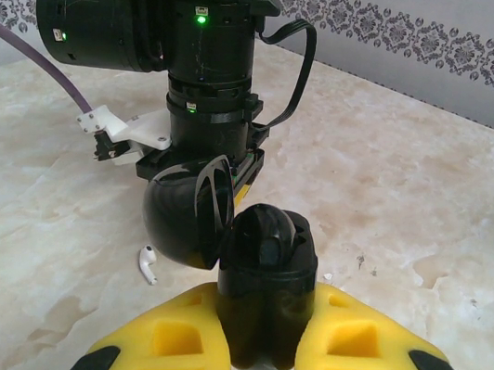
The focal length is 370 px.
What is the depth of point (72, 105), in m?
0.478
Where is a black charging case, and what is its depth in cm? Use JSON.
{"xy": [266, 274], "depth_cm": 6.8}
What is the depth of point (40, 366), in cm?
23.5
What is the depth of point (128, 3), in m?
0.208
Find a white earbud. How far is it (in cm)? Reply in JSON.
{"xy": [148, 264], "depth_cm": 30.3}
